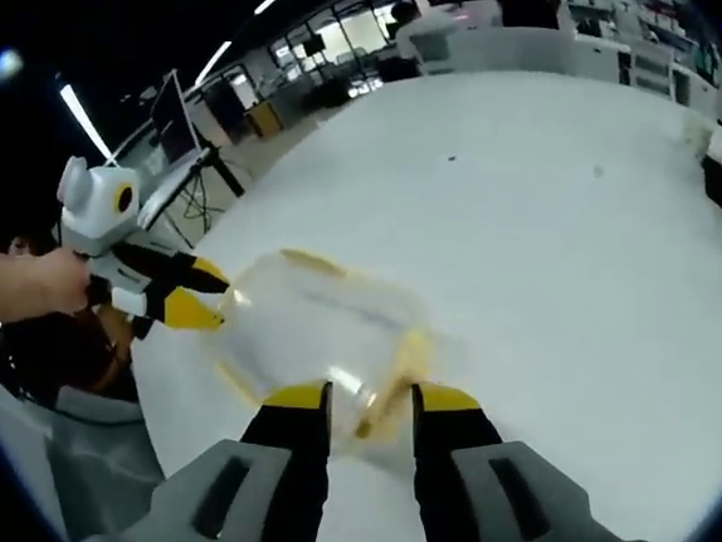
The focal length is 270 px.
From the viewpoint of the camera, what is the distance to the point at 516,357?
0.159 metres

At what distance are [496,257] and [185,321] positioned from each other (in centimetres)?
26.4

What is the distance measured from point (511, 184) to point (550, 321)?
6.88 inches

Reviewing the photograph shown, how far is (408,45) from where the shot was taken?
1520 mm

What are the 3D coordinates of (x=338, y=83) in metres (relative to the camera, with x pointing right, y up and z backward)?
(-0.430, 3.435, -4.005)

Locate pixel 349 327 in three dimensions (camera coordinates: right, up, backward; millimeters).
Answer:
(-11, -50, -231)

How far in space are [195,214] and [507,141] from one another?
1.035 meters

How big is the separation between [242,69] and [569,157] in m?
5.955

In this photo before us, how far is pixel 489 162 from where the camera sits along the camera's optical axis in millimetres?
301

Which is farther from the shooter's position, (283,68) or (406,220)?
(283,68)

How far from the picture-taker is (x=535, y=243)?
20.6 cm

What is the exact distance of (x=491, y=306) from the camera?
192 mm

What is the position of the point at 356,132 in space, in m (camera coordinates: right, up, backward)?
(-0.012, 0.319, -0.556)

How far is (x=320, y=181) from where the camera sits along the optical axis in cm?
45.3

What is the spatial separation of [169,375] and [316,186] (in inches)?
15.69

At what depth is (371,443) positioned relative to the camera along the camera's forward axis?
0.540 ft

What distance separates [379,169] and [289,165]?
29.5 centimetres

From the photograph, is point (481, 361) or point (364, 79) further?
point (364, 79)

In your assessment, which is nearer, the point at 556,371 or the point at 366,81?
the point at 556,371

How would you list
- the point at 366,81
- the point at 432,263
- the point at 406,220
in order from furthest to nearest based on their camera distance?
the point at 366,81 → the point at 406,220 → the point at 432,263

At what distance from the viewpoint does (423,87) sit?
655 millimetres

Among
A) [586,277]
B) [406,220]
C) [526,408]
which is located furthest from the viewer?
[406,220]

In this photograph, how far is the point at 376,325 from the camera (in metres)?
0.221
